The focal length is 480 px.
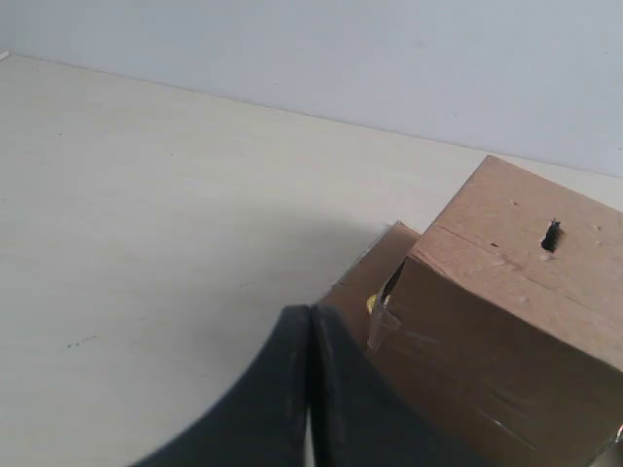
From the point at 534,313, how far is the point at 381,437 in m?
0.225

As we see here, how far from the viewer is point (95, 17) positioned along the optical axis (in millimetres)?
605

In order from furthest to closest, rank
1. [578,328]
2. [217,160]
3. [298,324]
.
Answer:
[217,160], [578,328], [298,324]

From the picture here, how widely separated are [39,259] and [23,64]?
1.253ft

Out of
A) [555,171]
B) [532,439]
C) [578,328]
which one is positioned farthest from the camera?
[555,171]

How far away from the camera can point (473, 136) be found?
0.696 meters

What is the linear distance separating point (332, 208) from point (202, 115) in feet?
0.756

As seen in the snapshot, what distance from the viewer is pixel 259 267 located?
0.400m

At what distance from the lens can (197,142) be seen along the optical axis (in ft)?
1.802

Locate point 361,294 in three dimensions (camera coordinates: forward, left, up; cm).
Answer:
(38.7, -4.2, -6.7)

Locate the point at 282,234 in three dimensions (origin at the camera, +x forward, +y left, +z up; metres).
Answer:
(0.442, 0.025, -0.021)

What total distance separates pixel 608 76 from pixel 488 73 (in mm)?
158

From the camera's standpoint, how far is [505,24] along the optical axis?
1.971ft

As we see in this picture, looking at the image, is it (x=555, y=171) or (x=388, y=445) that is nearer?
(x=388, y=445)

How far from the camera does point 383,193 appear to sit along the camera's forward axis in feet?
1.776

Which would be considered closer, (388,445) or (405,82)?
(388,445)

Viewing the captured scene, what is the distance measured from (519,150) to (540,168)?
4.0 cm

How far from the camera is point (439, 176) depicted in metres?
0.601

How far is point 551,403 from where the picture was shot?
0.883ft

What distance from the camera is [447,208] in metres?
0.325

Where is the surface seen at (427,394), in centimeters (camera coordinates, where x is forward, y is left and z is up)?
(30.5, -7.5, -11.5)

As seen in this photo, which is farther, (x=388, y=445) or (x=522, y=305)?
(x=522, y=305)

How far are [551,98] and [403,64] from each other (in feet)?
0.691
